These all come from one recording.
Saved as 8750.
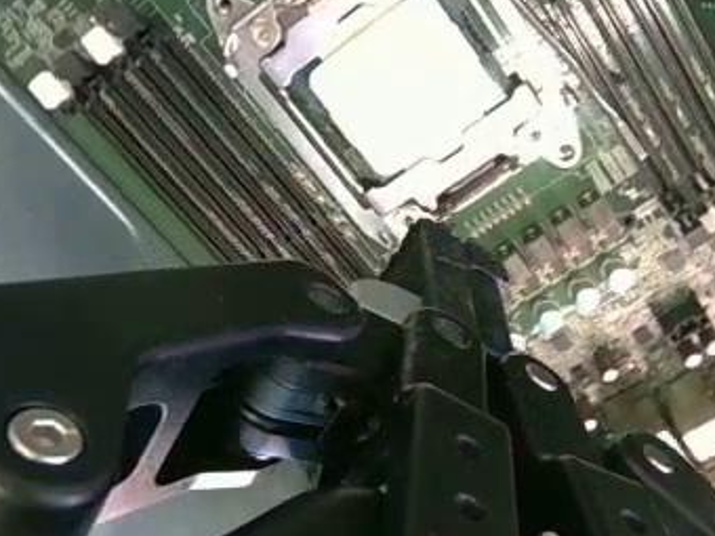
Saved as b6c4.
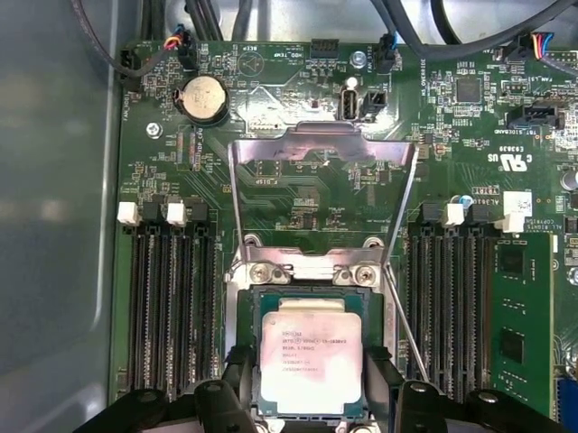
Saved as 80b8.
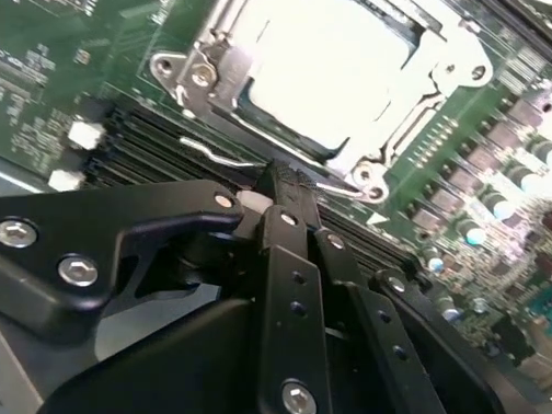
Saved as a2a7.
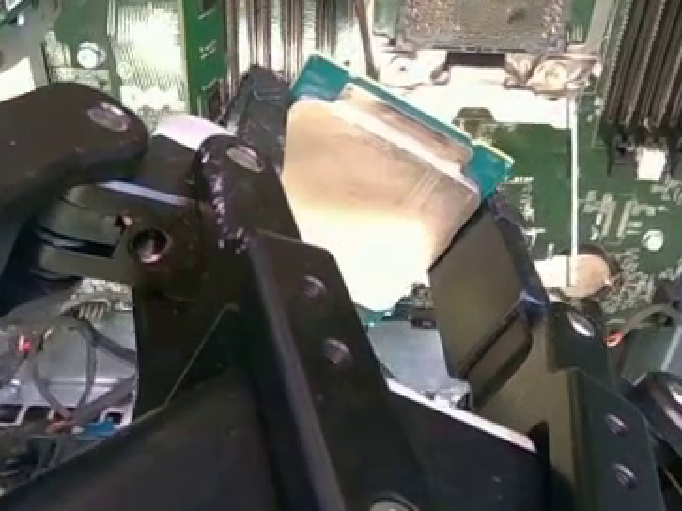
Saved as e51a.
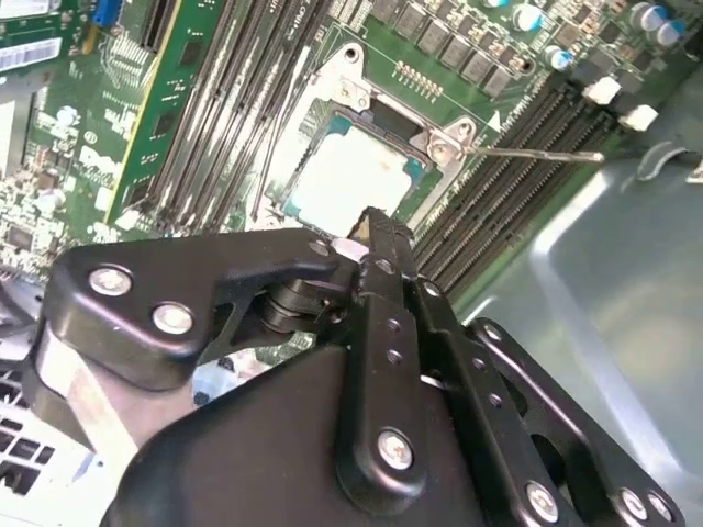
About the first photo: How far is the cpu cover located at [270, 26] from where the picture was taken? 234mm.
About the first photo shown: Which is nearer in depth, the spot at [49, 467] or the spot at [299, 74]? The spot at [49, 467].
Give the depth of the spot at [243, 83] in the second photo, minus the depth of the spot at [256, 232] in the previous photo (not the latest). 74mm.
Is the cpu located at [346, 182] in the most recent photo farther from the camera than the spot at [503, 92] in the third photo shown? Yes.
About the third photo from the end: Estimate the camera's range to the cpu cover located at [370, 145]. 161mm.
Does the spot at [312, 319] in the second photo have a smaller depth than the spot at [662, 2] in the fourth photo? Yes.
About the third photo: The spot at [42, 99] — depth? 150mm.
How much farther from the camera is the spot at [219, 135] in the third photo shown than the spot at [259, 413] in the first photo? 52mm.
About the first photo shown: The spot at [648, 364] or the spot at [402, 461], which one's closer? The spot at [402, 461].
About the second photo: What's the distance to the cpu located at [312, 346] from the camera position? 152mm.
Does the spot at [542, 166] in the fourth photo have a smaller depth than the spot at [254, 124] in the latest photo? No.
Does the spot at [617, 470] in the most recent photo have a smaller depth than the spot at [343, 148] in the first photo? Yes.
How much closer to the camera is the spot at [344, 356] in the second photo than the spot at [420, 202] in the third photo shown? 27mm.
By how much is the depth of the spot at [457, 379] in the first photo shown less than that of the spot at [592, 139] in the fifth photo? 68mm.
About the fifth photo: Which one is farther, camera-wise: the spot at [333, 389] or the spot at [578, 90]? The spot at [578, 90].
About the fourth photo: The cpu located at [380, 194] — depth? 145mm.
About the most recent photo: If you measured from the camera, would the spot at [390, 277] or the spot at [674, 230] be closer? The spot at [390, 277].
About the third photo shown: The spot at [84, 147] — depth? 142mm.
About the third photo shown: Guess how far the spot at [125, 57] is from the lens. 145mm.
